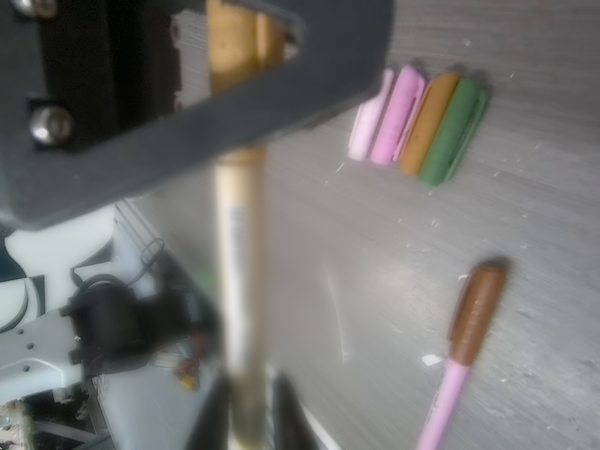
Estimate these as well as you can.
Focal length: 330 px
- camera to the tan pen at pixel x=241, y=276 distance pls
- 81 millimetres
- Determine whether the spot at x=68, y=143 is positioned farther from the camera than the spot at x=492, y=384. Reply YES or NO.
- NO
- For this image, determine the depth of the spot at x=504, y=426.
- 211 millimetres
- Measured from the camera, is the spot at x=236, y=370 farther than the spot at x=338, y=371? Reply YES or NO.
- NO
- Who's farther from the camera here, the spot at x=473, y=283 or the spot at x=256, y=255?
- the spot at x=473, y=283
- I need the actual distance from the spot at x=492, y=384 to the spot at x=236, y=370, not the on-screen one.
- 183 millimetres
